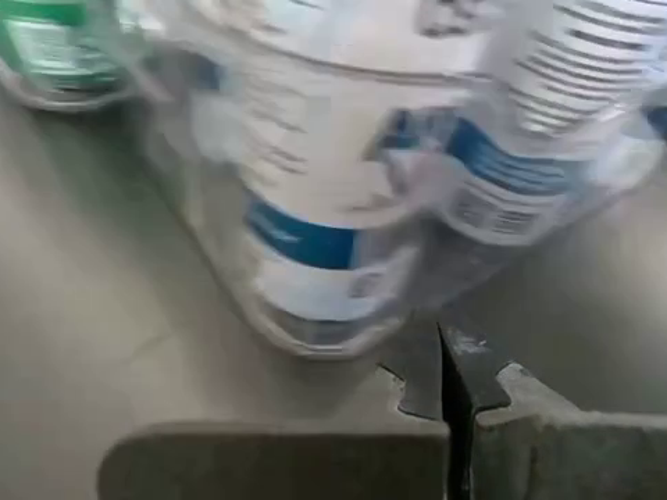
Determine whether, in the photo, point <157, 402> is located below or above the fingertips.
below
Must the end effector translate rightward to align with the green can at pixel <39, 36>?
nope
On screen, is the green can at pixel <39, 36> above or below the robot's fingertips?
above
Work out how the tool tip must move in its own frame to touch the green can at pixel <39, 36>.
left by 15.2 centimeters, then up by 7.4 centimeters, then forward by 10.8 centimeters
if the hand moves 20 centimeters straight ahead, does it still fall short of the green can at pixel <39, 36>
nope
